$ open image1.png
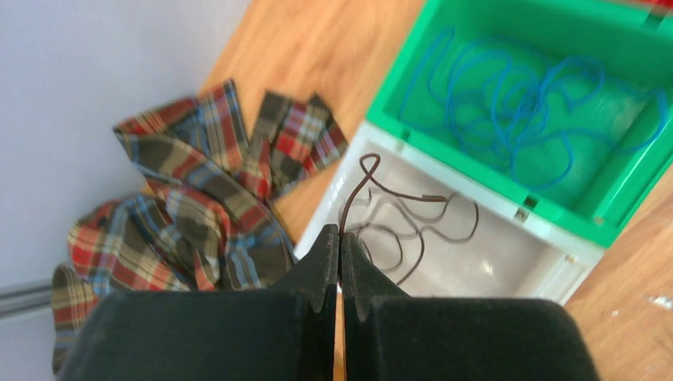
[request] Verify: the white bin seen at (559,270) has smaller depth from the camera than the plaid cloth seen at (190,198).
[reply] yes
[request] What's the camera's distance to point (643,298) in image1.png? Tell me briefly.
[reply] 23.9 cm or so.
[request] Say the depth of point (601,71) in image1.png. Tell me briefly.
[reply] 23.9 cm or so.
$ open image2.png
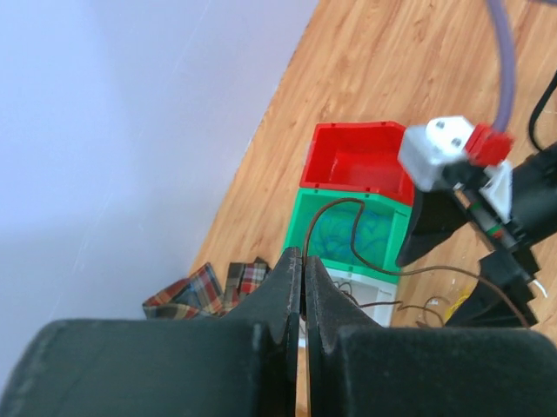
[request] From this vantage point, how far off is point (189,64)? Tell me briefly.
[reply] Its depth is about 67.1 cm.
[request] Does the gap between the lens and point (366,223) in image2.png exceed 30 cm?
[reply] yes
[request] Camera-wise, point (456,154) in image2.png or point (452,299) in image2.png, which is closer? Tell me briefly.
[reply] Point (456,154) in image2.png is closest.
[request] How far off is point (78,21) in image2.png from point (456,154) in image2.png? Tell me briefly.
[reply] It's about 53.9 cm.
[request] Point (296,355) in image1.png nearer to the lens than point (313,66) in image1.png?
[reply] yes
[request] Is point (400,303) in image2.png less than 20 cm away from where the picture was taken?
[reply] no
